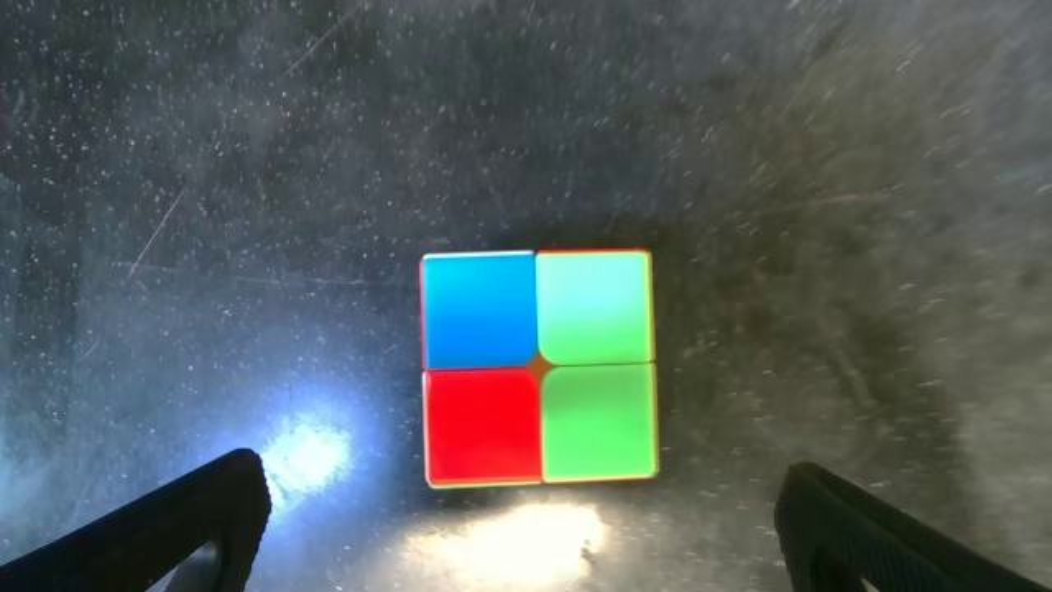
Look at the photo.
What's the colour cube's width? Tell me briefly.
Just about 4.8 cm.

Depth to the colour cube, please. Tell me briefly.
11.3 cm.

